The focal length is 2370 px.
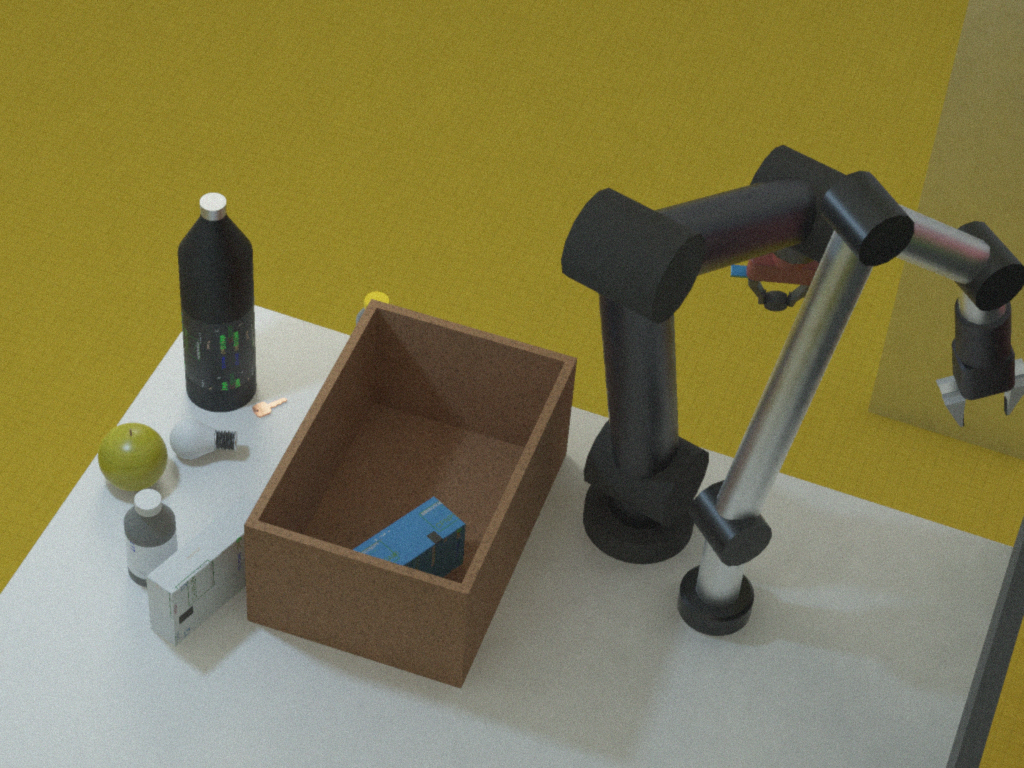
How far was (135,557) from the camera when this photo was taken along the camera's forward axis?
269.3cm

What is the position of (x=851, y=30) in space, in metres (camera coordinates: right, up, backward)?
(0.711, 0.741, -4.957)

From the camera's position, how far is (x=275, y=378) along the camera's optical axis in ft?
9.727

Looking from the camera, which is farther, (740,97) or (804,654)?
(740,97)

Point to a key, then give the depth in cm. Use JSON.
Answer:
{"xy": [266, 408], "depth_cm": 292.4}

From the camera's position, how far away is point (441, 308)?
14.171ft

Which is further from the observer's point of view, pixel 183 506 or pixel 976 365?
pixel 183 506

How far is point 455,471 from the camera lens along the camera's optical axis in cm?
287.2

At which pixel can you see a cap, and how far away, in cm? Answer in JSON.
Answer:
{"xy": [776, 301], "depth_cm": 287.6}

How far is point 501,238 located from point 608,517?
1723 mm

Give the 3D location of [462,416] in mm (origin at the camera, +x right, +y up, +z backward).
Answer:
(-61, -40, -2905)

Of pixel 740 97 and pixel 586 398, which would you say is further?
pixel 740 97

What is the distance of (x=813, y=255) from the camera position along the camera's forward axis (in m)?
2.635

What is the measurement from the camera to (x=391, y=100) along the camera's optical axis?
4714mm

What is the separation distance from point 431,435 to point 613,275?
23.94 inches

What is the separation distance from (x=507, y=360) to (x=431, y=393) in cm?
13.3

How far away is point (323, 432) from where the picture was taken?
2.747 m

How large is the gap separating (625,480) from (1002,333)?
461 mm

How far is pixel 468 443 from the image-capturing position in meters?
2.904
